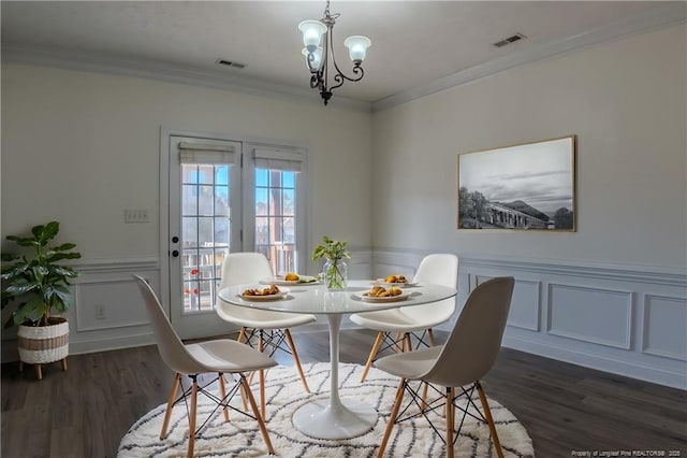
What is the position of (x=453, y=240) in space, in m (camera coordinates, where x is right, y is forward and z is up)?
(1.08, 4.32, -0.11)

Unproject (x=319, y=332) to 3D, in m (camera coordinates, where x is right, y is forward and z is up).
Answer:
(-0.24, 4.37, -1.02)

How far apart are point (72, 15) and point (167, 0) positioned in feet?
2.47

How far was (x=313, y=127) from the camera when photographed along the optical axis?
4.87 meters

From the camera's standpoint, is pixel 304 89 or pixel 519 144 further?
pixel 304 89

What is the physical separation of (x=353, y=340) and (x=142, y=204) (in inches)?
89.6

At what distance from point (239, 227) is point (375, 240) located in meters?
1.68

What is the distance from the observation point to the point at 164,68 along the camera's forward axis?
12.9 feet

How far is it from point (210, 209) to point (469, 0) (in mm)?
2837

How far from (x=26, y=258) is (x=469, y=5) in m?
3.77

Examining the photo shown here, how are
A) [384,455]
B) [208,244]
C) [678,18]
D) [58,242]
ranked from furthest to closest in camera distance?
[208,244] > [58,242] > [678,18] > [384,455]

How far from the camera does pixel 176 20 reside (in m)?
3.07

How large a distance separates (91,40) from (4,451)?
2829 millimetres

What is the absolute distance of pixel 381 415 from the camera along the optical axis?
2.46m

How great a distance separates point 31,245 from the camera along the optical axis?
3312mm

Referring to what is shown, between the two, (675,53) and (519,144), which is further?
(519,144)

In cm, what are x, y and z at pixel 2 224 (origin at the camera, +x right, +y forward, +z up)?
(-263, 341, 4)

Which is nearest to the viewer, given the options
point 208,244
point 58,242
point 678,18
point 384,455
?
point 384,455

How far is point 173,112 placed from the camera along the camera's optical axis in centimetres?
405

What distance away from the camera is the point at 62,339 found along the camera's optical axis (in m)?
3.24

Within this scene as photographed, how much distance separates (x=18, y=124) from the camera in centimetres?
346

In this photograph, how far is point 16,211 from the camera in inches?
136

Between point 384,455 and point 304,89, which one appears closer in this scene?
point 384,455
